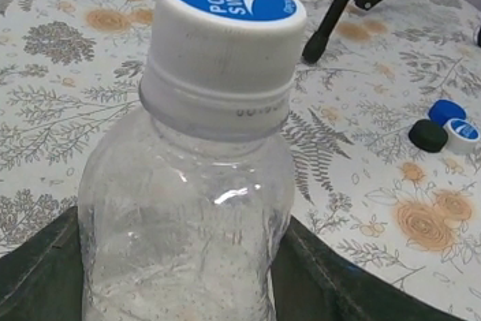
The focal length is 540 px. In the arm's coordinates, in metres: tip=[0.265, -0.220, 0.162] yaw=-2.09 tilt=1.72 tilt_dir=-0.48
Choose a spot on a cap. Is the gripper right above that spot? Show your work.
Cap: at (227, 41)
Spot straight below the gripper: (182, 224)
Error right in the picture ≈ -0.007 m (as if seen from straight overhead; perspective puts the point's pixel right of the landing spot)
Error up in the picture ≈ -0.016 m (as if seen from straight overhead; perspective puts the point's pixel above the landing spot)
Picture right, in the arm's axes = (cos(yaw), sin(yaw)) = (cos(-2.09), sin(-2.09)) = (-0.496, -0.868)
Picture up, in the arm's axes = (-sin(yaw), cos(yaw)) = (0.868, -0.496)
Move = error right × picture right + error up × picture up = -0.007 × (-0.496, -0.868) + (-0.016) × (0.868, -0.496) = (-0.010, 0.014) m
Target = tip + move = (0.265, -0.220) + (-0.010, 0.014) = (0.255, -0.206) m
Length of the move = √((-0.010)² + 0.014²) = 0.017 m
Lined up (within 0.02 m)? 0.017 < 0.02, so yes
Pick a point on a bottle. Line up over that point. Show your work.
Bottle: at (187, 187)
Spot straight below the gripper: (182, 224)
Error right in the picture ≈ -0.006 m
Error up in the picture ≈ -0.020 m (as if seen from straight overhead; perspective puts the point's pixel above the landing spot)
Picture right, in the arm's axes = (cos(yaw), sin(yaw)) = (cos(-2.09), sin(-2.09)) = (-0.496, -0.868)
Picture up, in the arm's axes = (-sin(yaw), cos(yaw)) = (0.868, -0.496)
Move = error right × picture right + error up × picture up = -0.006 × (-0.496, -0.868) + (-0.020) × (0.868, -0.496) = (-0.014, 0.015) m
Target = tip + move = (0.265, -0.220) + (-0.014, 0.015) = (0.251, -0.205) m
Length of the move = √((-0.014)² + 0.015²) = 0.021 m
Lined up before the move (within 0.02 m)? 0.021 ≥ 0.02, so no
